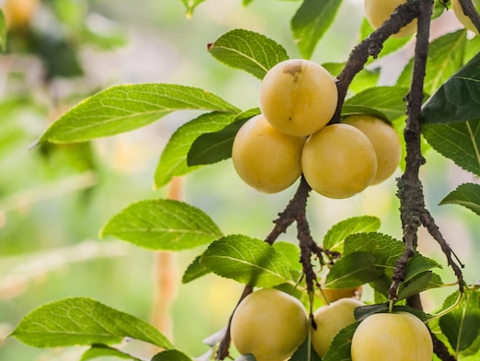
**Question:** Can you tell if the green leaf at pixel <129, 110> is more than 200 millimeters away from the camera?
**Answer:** Yes.

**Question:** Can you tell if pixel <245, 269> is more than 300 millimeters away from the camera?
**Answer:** Yes.

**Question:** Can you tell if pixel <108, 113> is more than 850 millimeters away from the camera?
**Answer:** No.

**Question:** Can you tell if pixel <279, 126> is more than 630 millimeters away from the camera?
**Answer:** No.

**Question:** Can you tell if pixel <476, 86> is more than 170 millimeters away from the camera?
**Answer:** Yes.

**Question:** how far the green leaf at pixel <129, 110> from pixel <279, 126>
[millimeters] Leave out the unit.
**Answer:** 74

